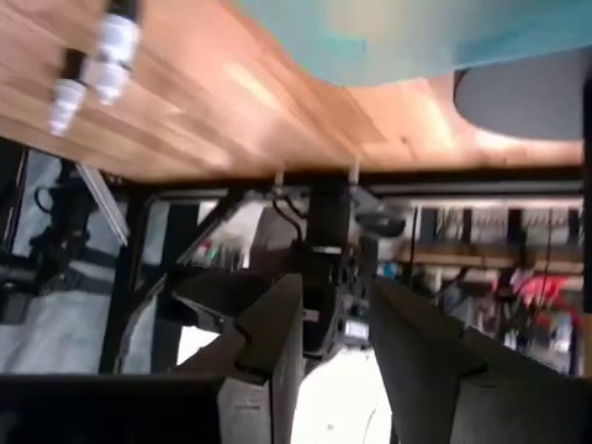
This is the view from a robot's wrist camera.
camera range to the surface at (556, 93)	224 millimetres.
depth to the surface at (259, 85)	310 millimetres.
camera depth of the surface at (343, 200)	511 millimetres.
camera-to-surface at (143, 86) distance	336 millimetres.
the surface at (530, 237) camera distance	1289 millimetres.
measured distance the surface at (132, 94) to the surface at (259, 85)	122 millimetres.
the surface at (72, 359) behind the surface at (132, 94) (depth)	1792 millimetres.
